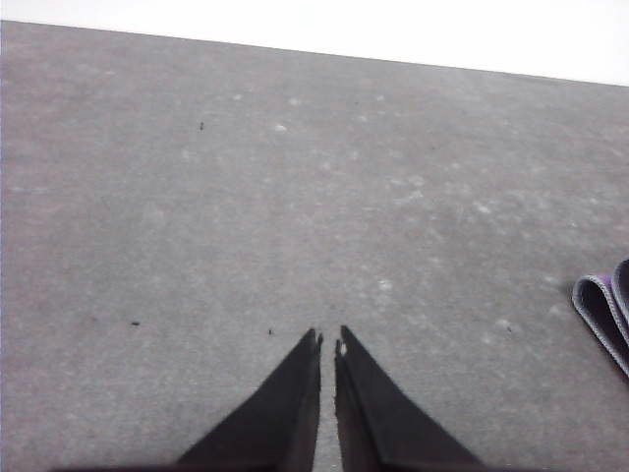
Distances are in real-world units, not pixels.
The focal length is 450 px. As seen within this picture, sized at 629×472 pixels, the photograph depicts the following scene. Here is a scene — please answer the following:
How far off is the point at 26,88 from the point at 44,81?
0.027m

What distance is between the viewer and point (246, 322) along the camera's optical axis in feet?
0.846

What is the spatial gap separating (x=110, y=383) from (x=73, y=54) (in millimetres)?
489

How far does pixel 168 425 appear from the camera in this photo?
0.672 ft

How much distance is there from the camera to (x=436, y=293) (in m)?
0.299

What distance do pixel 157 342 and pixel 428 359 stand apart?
15.0cm

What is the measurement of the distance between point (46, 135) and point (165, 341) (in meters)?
0.261

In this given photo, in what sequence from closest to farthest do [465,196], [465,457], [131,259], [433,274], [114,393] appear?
[465,457], [114,393], [131,259], [433,274], [465,196]

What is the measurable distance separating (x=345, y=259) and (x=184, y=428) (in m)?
0.152

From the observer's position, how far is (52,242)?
28.8cm

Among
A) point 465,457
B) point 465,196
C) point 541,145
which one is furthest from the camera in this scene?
point 541,145

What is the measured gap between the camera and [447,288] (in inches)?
11.99

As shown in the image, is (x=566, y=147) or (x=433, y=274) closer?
(x=433, y=274)

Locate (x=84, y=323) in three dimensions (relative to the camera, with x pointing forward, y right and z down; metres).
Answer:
(0.243, -0.131, 0.047)

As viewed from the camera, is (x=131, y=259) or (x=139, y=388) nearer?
(x=139, y=388)

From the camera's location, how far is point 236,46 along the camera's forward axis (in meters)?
0.662

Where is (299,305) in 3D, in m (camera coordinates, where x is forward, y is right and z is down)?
(0.273, -0.017, 0.043)

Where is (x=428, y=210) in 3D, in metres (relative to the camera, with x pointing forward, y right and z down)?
(0.378, 0.086, -0.021)

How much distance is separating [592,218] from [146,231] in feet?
1.228

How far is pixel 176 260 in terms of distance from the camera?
291mm

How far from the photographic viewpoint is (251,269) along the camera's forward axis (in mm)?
293

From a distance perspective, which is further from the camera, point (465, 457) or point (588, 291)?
point (588, 291)

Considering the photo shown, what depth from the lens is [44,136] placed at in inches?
15.30
